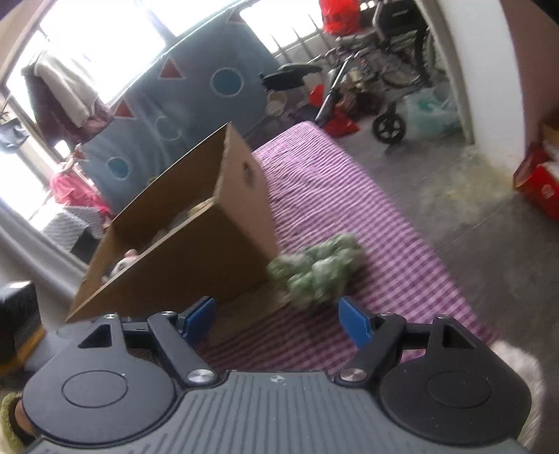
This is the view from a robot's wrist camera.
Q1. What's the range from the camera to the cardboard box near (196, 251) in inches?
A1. 9.6 inches

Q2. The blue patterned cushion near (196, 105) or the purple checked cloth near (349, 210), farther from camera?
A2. The blue patterned cushion

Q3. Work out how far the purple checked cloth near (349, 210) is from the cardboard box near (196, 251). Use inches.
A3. 6.9 inches

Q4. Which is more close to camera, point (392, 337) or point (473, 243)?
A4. Point (392, 337)

